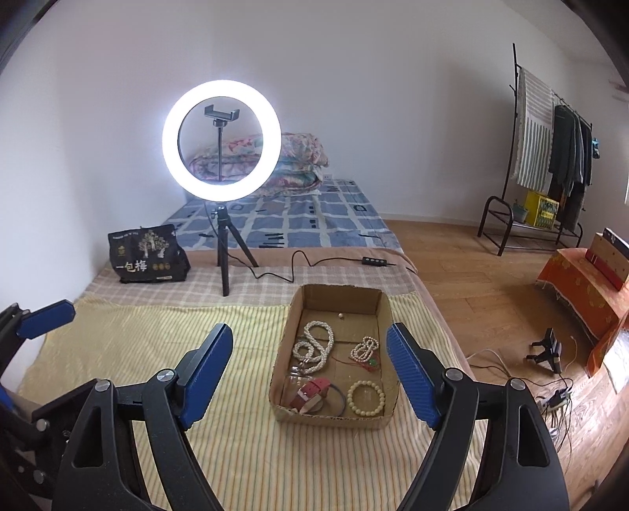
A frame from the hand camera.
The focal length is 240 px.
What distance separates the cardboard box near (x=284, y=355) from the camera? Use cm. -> 35.4 centimeters from the camera.
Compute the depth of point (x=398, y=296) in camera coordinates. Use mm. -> 520 millimeters, roughly.
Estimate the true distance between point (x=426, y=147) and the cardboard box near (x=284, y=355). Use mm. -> Roughly 1764 millimeters.
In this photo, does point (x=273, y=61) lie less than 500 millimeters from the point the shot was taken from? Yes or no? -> no
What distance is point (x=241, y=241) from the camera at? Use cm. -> It's about 57.4 centimeters away.
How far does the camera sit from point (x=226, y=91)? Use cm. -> About 34.3 centimeters.
